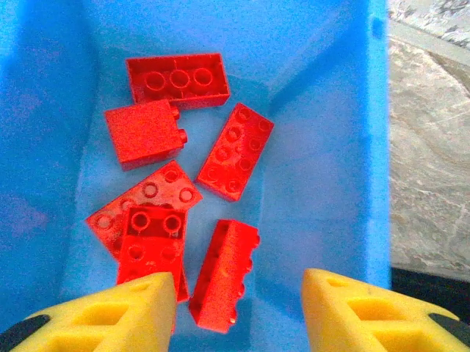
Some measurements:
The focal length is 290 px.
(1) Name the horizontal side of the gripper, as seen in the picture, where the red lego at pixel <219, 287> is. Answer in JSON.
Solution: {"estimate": "left"}
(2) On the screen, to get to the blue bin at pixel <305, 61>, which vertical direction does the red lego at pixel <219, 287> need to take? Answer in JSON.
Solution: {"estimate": "up"}
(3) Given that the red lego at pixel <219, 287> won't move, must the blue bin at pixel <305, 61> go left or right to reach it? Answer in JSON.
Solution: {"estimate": "left"}
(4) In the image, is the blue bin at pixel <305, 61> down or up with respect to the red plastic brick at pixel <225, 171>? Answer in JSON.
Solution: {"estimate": "up"}
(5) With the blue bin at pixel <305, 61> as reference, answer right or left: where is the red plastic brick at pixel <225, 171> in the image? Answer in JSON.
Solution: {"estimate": "left"}
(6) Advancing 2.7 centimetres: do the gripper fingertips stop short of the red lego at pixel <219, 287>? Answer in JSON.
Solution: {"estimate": true}
